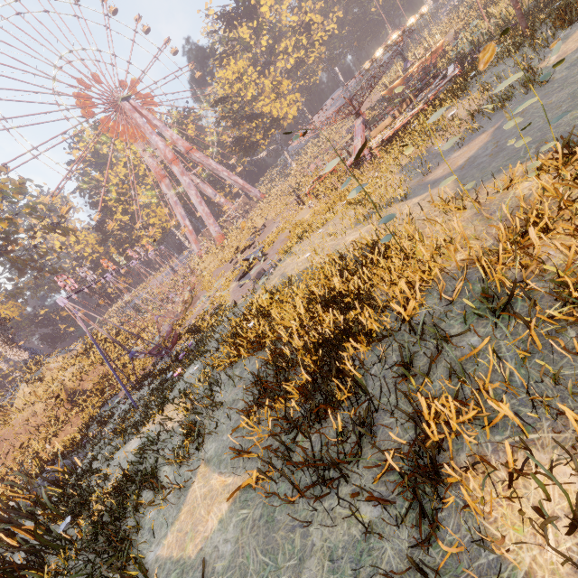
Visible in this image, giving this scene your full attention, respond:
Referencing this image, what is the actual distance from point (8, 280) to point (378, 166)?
43.9 meters

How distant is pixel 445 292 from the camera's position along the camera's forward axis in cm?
397

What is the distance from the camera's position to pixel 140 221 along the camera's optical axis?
147 ft

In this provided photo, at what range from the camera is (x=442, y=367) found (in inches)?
126

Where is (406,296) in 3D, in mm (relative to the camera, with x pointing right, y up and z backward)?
(1834, -119, -4496)

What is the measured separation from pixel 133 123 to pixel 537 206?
61.9m

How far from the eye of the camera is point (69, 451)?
1467 centimetres

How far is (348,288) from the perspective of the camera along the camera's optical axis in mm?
5566

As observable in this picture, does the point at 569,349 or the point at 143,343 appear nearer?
the point at 569,349

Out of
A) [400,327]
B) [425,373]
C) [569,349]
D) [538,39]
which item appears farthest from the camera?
[538,39]

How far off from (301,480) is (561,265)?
373cm

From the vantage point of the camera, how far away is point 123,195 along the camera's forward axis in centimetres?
5216

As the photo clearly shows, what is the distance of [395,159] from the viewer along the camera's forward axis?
41.2 ft

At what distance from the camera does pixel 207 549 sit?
3555mm

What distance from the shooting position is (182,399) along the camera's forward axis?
7645 mm

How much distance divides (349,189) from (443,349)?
41.9 ft

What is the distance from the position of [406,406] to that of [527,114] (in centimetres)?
789

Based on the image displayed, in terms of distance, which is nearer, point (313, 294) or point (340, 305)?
point (340, 305)

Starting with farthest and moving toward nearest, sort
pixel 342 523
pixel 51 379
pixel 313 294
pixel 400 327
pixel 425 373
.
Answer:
pixel 51 379, pixel 313 294, pixel 400 327, pixel 425 373, pixel 342 523

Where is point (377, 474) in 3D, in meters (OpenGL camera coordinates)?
(0.82, -1.71, -2.66)

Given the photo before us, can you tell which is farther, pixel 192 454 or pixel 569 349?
pixel 192 454

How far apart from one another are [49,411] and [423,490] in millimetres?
26423

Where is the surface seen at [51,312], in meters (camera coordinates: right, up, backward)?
(-46.94, -4.72, -57.00)
